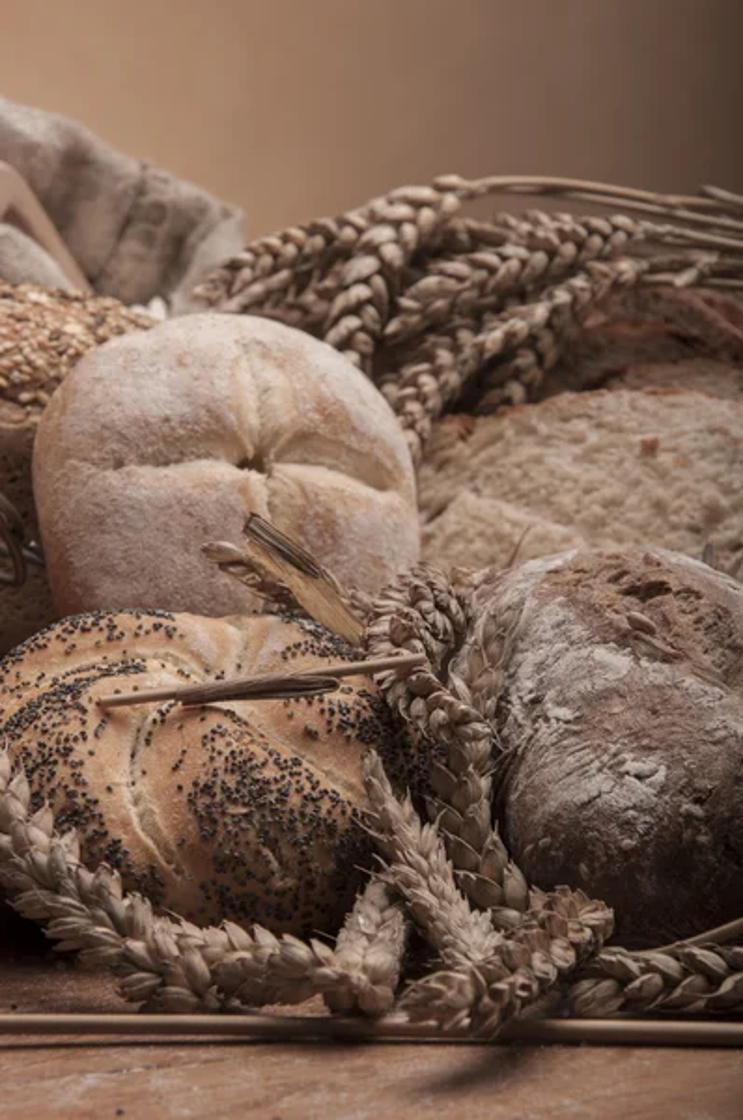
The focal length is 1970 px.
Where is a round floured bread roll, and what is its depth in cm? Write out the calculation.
Location: (217, 465)
Opposite edges: (34, 484), (404, 447)
Size in the image = sqrt((404 - 34)**2 + (484 - 447)**2) = 372 px
Actual size ~ 10.0 cm
Distance from the camera = focal length * actual size / size in the image = 1970 * 10.0 / 372 = 53.0 cm
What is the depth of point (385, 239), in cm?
64.3
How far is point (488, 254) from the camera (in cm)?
65.1
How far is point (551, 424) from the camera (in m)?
0.64
